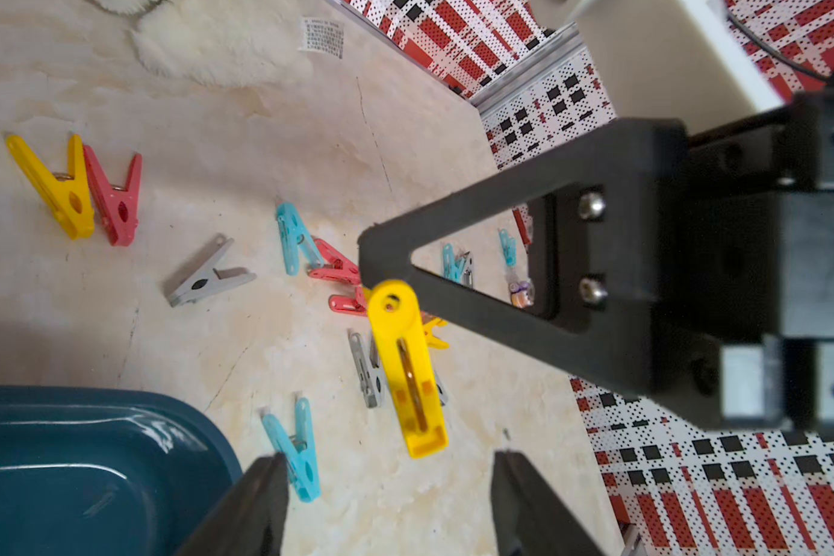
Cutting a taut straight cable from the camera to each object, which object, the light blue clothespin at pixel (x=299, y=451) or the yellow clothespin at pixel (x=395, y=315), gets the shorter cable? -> The yellow clothespin.
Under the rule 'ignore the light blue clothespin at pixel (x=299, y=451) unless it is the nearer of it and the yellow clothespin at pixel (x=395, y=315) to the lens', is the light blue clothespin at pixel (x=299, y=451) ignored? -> Yes.
